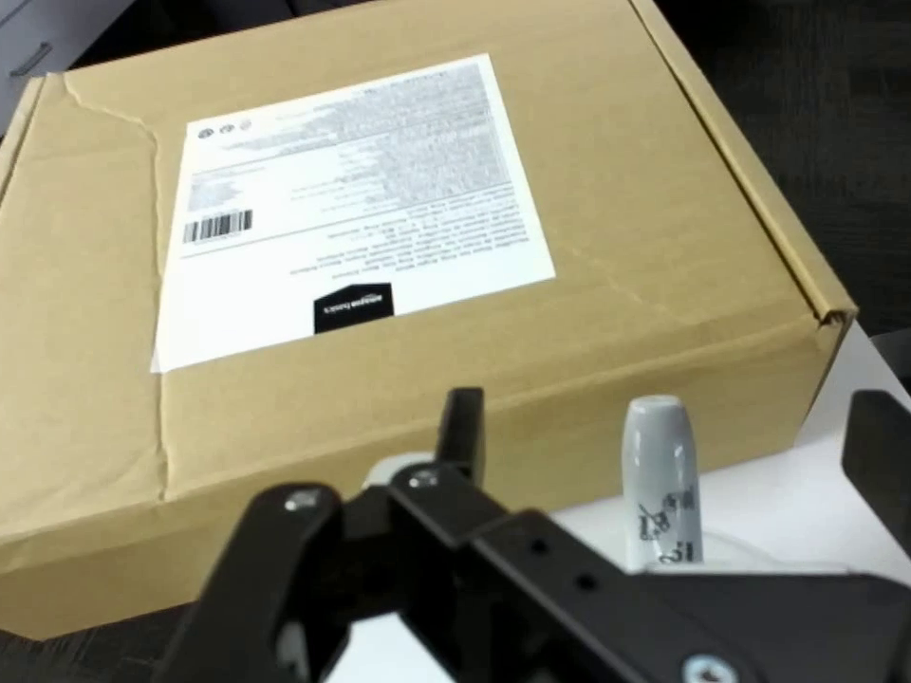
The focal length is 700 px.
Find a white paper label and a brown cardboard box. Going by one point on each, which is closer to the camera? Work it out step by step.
White paper label: pixel (354, 221), depth ≈ 26.3 cm
Brown cardboard box: pixel (101, 461), depth ≈ 21.2 cm
Depths: 21.2 < 26.3
Closer to the camera: brown cardboard box
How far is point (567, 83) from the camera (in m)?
0.295
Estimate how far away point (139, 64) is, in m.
0.343
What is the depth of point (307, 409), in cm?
21.5
